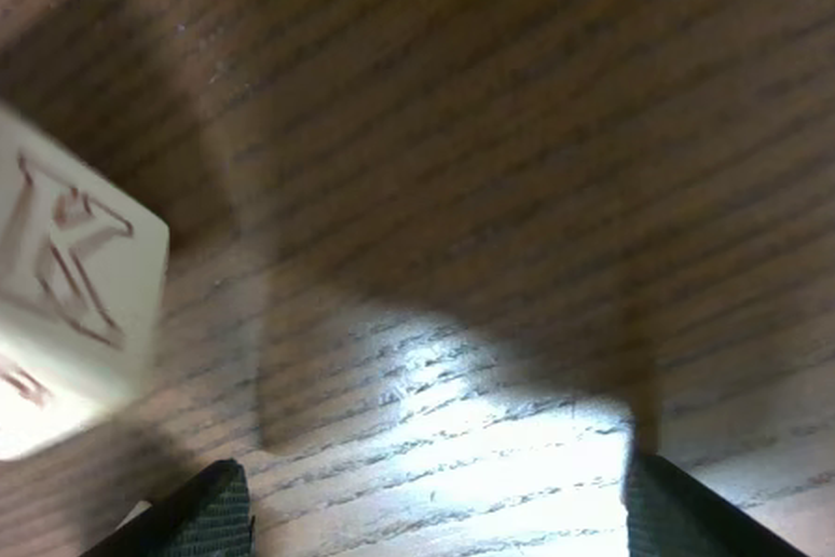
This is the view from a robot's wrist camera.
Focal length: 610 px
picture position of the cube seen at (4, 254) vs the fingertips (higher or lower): Higher.
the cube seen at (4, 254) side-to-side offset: Left: 4.5 cm.
